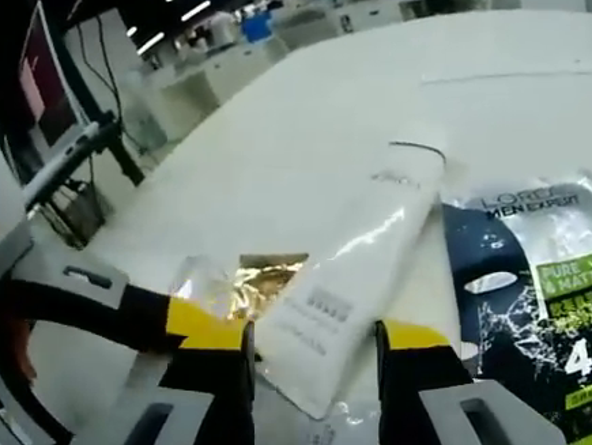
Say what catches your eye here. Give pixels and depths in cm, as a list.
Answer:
- white desk (539,100): 18.4 cm

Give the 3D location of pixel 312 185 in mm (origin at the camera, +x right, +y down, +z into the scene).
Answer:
(13, -30, 231)

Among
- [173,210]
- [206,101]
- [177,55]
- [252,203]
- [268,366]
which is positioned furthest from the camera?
[177,55]

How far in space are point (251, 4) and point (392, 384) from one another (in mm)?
5182

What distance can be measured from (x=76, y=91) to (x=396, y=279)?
621mm

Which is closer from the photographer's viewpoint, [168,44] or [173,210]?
[173,210]

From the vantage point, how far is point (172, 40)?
3.796 meters

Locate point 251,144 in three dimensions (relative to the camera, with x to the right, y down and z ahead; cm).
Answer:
(-5.7, -9.6, 35.0)

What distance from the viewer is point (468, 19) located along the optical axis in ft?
1.633

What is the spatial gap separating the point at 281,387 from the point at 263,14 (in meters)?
2.867

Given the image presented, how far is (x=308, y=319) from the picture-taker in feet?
0.424

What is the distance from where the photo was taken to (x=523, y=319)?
90 mm

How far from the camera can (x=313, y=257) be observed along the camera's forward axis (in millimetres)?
153

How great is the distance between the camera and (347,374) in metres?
0.112

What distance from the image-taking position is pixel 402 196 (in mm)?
146

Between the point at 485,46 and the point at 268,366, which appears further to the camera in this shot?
the point at 485,46

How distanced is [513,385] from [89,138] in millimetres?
520

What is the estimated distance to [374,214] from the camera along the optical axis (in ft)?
0.484
